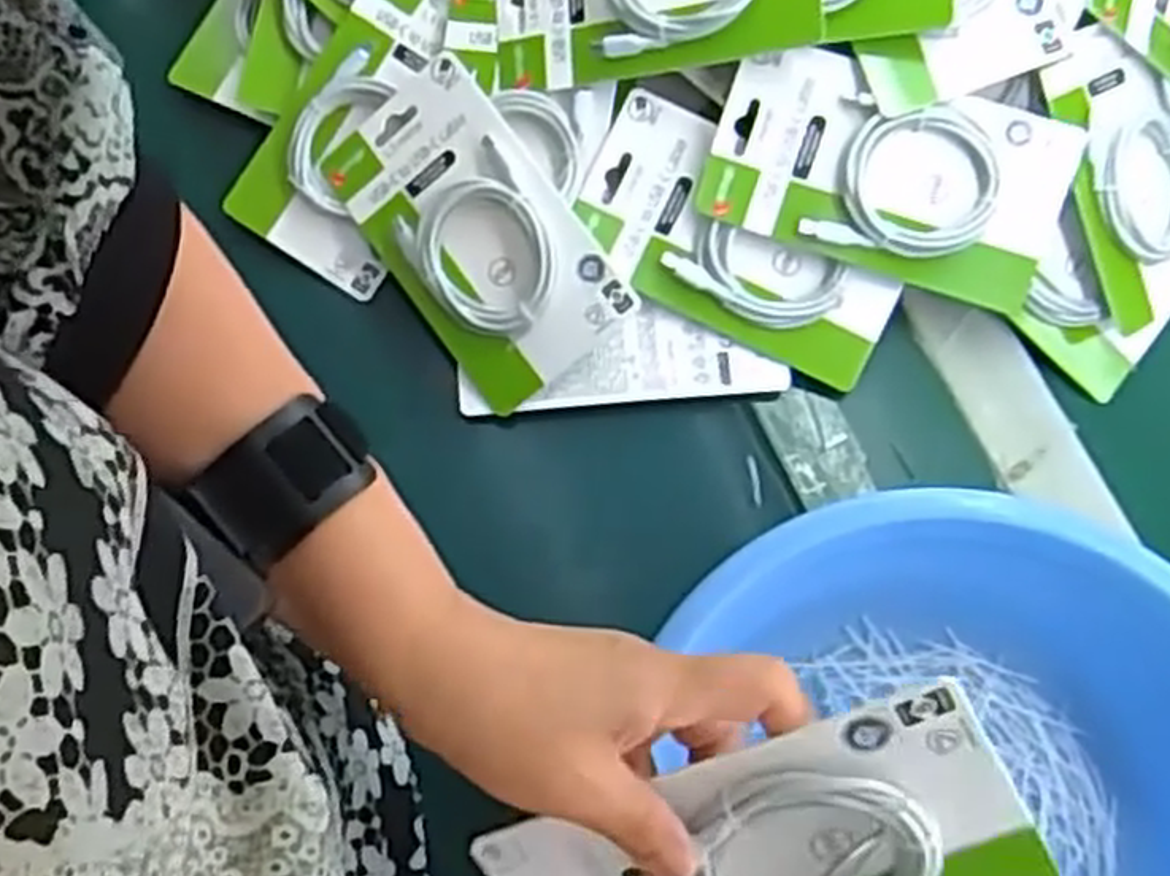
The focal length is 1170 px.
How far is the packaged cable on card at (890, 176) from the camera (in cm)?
62.4
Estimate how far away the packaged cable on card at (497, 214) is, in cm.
64.3
